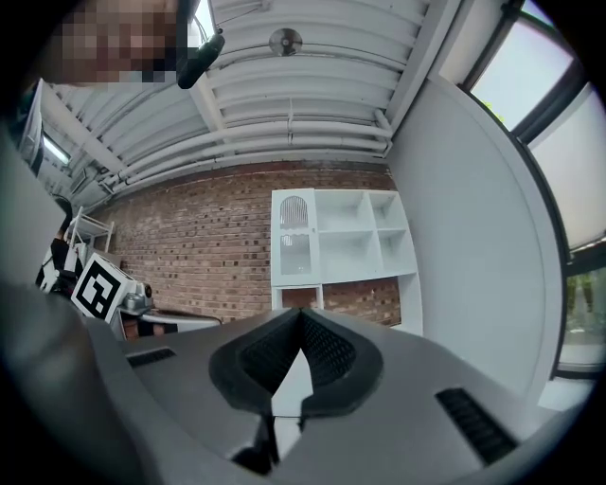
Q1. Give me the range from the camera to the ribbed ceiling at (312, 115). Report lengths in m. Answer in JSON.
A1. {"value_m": 1.23}

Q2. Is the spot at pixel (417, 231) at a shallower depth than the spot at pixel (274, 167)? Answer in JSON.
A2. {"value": true}

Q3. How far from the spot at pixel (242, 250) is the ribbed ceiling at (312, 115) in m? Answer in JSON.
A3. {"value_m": 1.54}

